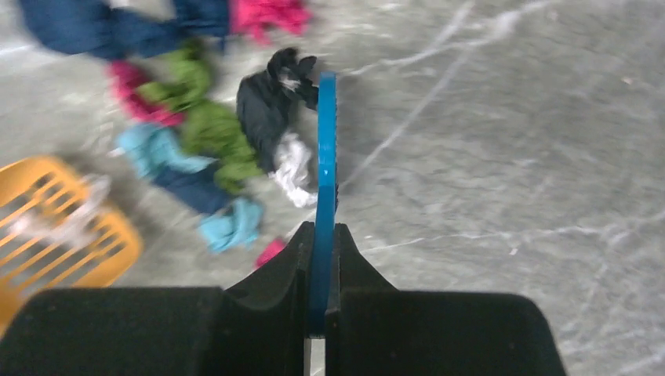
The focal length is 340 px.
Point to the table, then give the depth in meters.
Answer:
(510, 157), 0.258 meters

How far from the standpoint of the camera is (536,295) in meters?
0.318

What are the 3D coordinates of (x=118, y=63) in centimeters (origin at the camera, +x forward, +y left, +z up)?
(20.5, 13.4, 7.5)

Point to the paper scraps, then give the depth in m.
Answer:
[208,133], 0.231 m

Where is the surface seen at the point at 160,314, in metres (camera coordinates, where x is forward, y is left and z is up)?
(0.033, 0.018, -0.013)

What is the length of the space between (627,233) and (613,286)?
0.060m

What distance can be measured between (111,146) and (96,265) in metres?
0.095

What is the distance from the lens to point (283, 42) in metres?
0.220

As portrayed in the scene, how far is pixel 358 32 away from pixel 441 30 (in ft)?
0.178

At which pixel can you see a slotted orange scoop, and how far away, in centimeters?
[118, 236], 25.6 centimeters

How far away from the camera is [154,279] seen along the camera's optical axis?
11.62 inches

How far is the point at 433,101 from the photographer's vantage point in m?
0.239

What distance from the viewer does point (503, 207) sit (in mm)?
277

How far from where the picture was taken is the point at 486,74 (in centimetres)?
23.2

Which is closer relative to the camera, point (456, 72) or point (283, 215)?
point (456, 72)

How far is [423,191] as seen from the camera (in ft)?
0.880

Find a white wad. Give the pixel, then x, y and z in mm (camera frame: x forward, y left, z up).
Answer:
[295,169], at (237, 30, 12)

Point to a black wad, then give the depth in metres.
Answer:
[267, 110], 0.215 metres

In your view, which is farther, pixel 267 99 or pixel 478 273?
pixel 478 273

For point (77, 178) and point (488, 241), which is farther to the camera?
point (488, 241)

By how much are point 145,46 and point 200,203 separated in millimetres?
102

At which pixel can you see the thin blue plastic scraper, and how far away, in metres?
(325, 157), 0.132 metres

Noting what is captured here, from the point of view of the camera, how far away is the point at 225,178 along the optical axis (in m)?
0.241
